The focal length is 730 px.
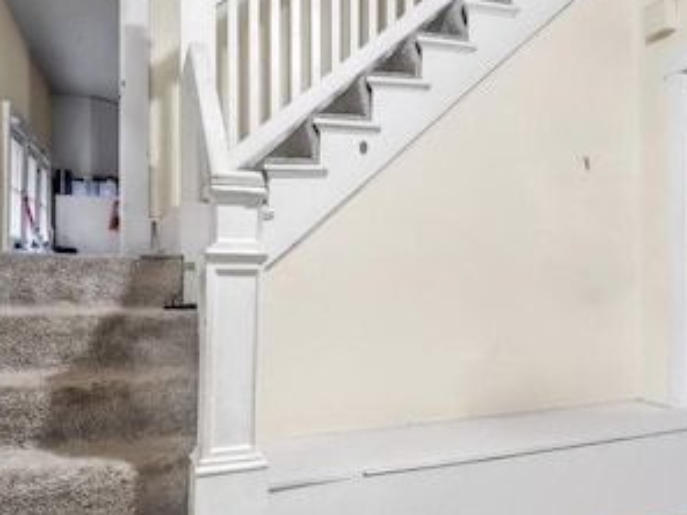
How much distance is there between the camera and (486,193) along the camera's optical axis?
10.8 feet

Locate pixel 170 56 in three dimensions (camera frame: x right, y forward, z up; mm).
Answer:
(-803, 3911, 976)

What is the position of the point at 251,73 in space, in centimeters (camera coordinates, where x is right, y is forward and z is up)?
(-33, 302, 71)

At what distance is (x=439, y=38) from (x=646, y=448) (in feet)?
6.42

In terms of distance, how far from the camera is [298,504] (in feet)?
8.03

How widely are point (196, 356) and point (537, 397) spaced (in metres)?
1.59

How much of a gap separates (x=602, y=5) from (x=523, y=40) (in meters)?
0.48

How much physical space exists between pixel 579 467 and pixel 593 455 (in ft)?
0.25

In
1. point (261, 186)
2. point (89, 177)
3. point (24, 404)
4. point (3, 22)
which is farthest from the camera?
point (89, 177)

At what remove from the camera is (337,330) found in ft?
10.2

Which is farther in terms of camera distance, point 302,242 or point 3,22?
point 3,22

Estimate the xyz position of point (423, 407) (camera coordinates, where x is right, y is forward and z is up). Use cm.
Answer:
(36, 322, -66)

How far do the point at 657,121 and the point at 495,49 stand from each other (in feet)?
2.78

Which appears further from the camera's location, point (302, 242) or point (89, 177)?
point (89, 177)

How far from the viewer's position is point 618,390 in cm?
341

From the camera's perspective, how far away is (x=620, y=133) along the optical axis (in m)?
3.46

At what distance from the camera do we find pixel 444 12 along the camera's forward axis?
342cm

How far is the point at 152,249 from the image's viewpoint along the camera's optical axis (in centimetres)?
384

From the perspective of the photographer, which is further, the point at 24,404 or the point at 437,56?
the point at 437,56

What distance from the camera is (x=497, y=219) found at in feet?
10.9

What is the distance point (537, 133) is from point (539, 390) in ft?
3.99

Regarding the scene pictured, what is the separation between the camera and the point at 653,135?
3344 millimetres

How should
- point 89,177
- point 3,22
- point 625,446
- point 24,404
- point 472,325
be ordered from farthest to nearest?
point 89,177 → point 3,22 → point 472,325 → point 625,446 → point 24,404
